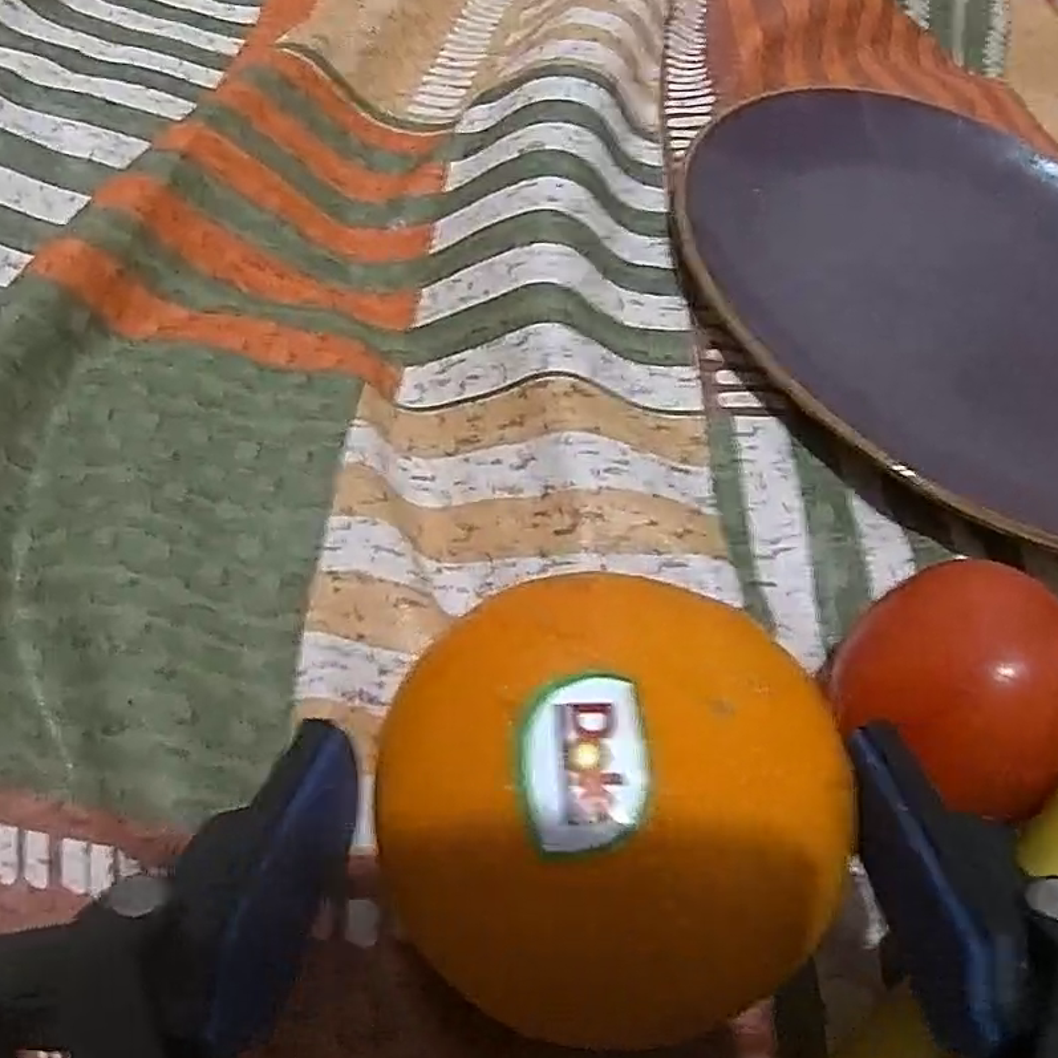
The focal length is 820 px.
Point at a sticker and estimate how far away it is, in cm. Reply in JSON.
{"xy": [582, 741], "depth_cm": 8.4}
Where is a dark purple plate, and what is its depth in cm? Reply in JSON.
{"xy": [943, 291], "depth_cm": 22.0}
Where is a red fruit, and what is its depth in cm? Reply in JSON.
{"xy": [986, 675], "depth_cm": 11.2}
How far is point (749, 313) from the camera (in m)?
0.183
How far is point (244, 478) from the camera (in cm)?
14.2
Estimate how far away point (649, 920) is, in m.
0.081
